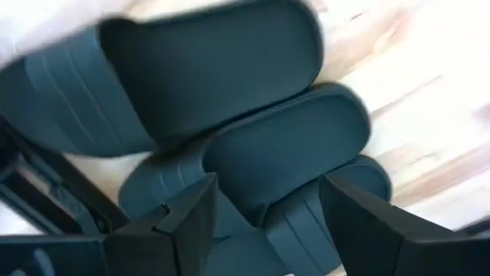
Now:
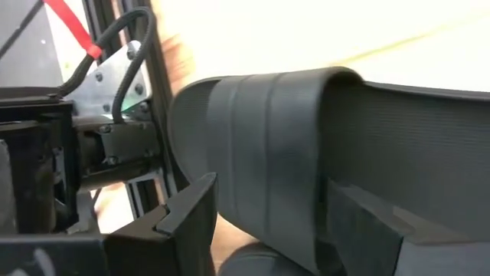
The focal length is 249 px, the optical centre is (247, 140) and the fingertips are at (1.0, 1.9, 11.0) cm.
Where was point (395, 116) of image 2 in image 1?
[167, 37]
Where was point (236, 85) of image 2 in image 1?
[44, 54]
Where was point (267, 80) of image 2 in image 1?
[63, 43]
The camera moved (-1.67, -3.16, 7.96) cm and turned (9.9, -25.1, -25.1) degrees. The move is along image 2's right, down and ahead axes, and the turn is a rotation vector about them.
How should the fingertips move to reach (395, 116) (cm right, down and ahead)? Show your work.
Same point in image 1: (167, 37)
Lens distortion: small
Without the rotation = (167, 37) rotated by (-9.9, 25.1, 25.1) degrees = (316, 85)
Shift in x = 316 - 395 = -79 px
Pixels from centre = 316 - 247 = 69 px
Depth = (focal length × move right - pixels from centre × move ahead) / shift = (249 × (-1.67) - 69 × 7.96) / (-79) = (-415.83 - 549.24) / (-79) = -965.07 / (-79) = 12.2 cm
Right of the camera = (x - centre x) × depth / focal length = (395 - 247) × 12.2 / 249 = 7.3 cm
Down from the camera = (y - centre y) × depth / focal length = (116 - 140) × 12.2 / 249 = -1.2 cm
From the fingertips = (right, down, depth) - fingertips = (7.3, -1.2, 12.2) - (1.0, 1.9, 11.0) = (6.3, -3.1, 1.2) cm
Would closing now pinch that exact spot? no
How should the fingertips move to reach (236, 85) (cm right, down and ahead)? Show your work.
Same point in image 1: (44, 54)
Lens distortion: small, but the parallax is too slight for a reliable depth
Estimated depth ≈ 13.4 cm
Right of the camera = (x - centre x) × depth / focal length = (236 - 247) × 13.4 / 249 = -0.6 cm
Down from the camera = (y - centre y) × depth / focal length = (85 - 140) × 13.4 / 249 = -3.0 cm
From the fingertips = (right, down, depth) - fingertips = (-0.6, -3.0, 13.4) - (1.0, 1.9, 11.0) = (-1.6, -4.9, 2.4) cm
Would closing now pinch that exact spot? no
